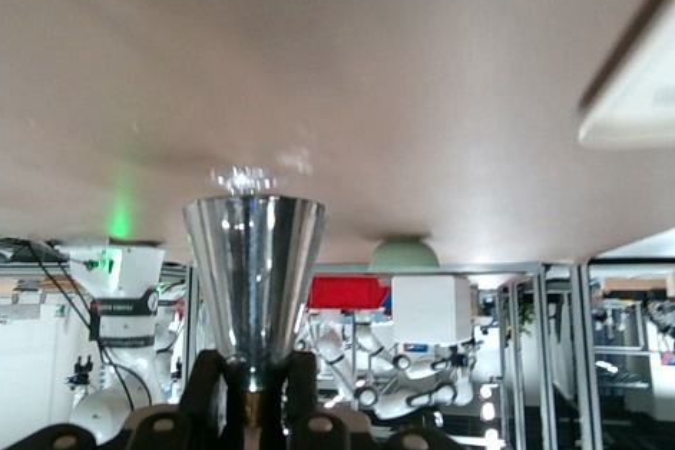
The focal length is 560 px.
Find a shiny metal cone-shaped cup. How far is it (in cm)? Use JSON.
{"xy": [254, 244], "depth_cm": 14.1}
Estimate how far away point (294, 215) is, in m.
0.143
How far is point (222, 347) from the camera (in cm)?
14.6
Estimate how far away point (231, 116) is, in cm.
34.6
